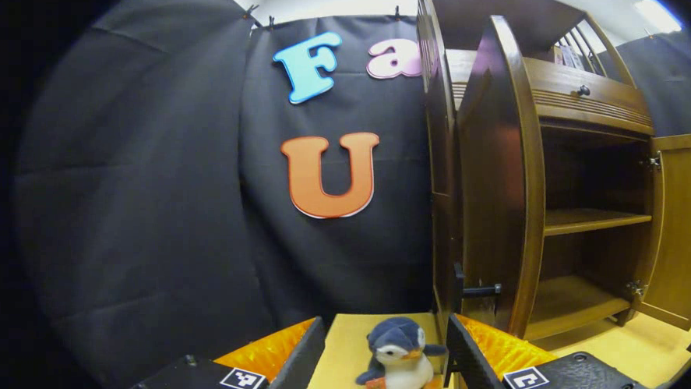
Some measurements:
(1) Compare the depth of the spot at pixel 220,312 and the spot at pixel 245,61; which is closer to the camera?
Solution: The spot at pixel 220,312.
(2) Compare the depth of the spot at pixel 270,287 and the spot at pixel 217,152; which is closer to the camera?
Solution: The spot at pixel 217,152.
(3) Compare the depth of the spot at pixel 421,266 and the spot at pixel 551,344; which is closer to the camera?
Solution: The spot at pixel 551,344.
(4) Tell me the distance from the viewpoint to the spot at pixel 544,100. Measure in mm.
Solution: 296 millimeters.
(5) So how far is the spot at pixel 220,312 from the spot at pixel 217,152? Measure in mm.
Solution: 502 millimeters.
(6) The spot at pixel 544,100 and the spot at pixel 270,287: distance? Measure in mm.
Solution: 941 millimeters.
